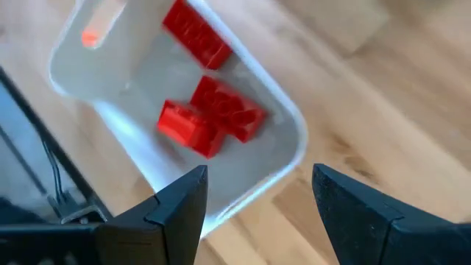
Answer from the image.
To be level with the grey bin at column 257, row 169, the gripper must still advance 10.5 cm.
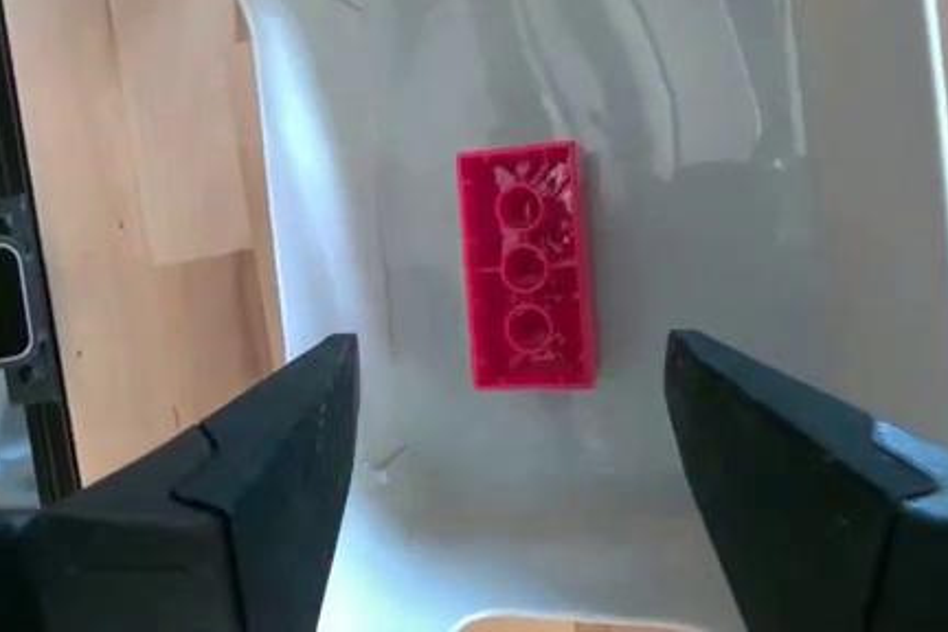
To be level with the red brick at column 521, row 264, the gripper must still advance 8.1 cm.
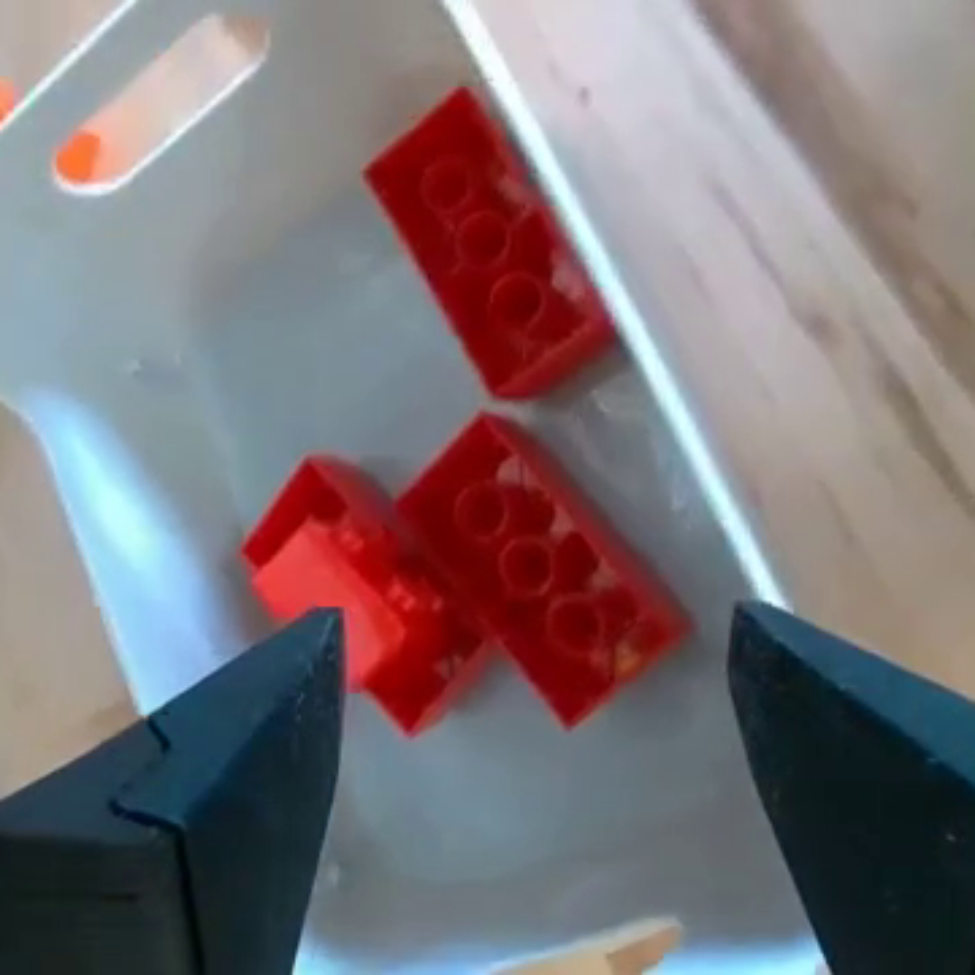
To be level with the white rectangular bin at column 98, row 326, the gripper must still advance 13.5 cm.
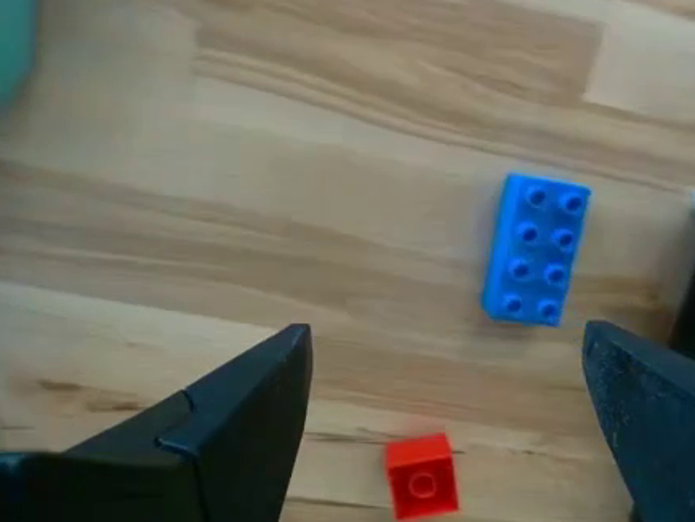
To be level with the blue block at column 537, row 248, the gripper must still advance 12.0 cm.
